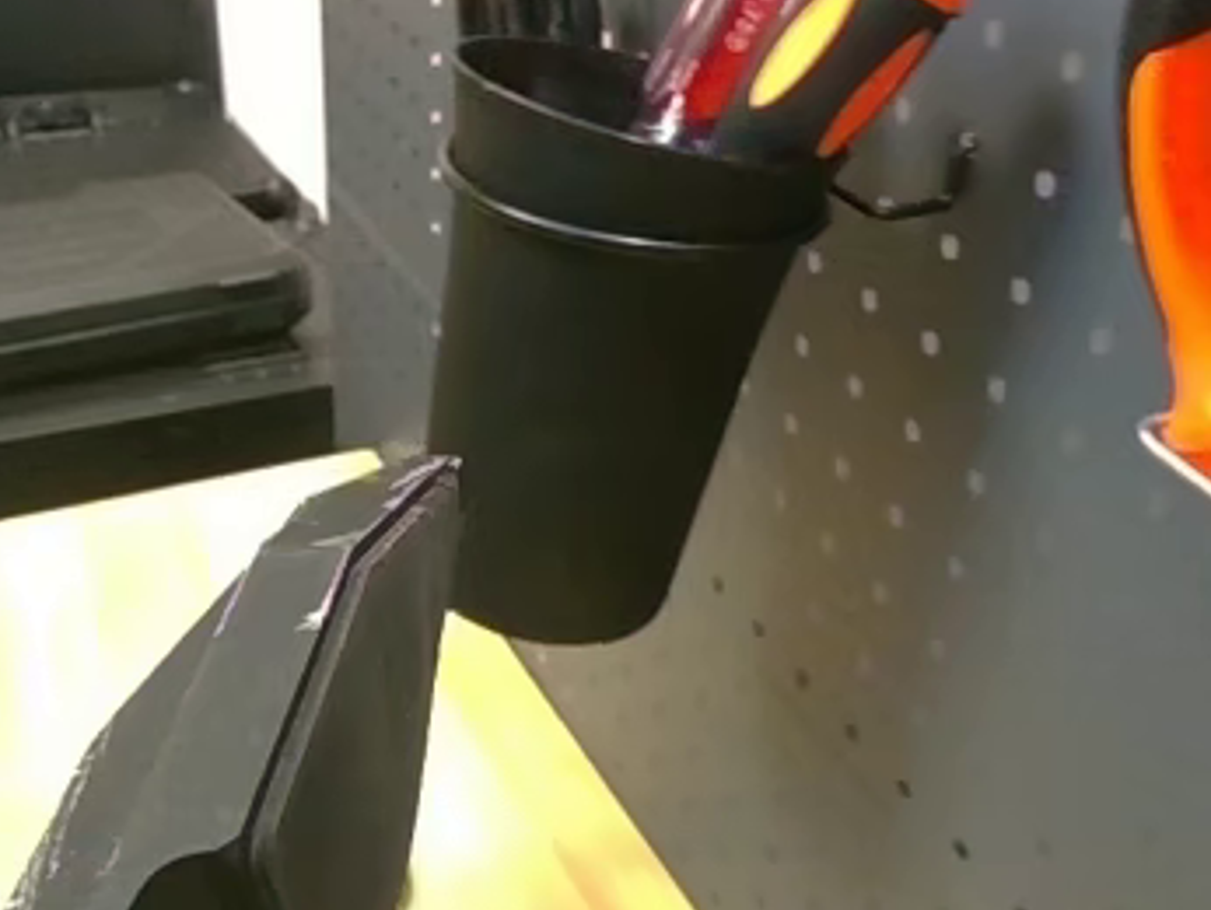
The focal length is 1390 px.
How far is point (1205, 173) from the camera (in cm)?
20.3
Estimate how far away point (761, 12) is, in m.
0.286
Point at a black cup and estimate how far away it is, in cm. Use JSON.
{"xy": [617, 264], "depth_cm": 26.5}
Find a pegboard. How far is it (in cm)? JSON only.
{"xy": [929, 736], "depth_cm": 35.9}
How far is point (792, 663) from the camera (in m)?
0.412
